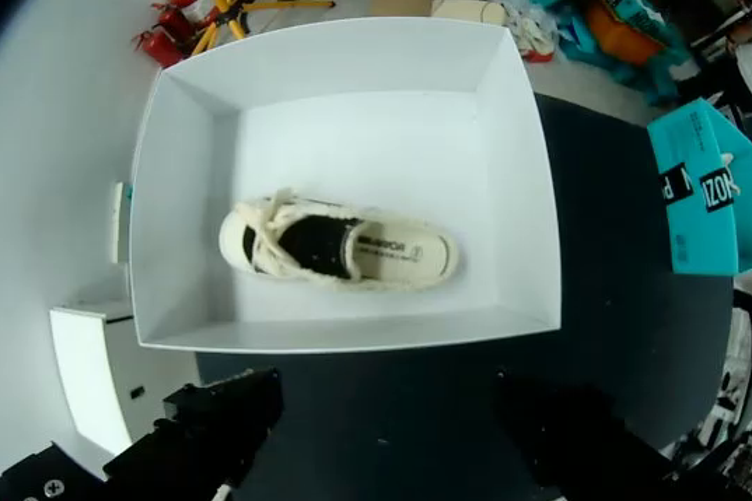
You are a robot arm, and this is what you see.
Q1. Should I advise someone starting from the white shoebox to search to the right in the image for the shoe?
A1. No

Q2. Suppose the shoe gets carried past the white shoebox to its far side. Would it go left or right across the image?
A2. Right

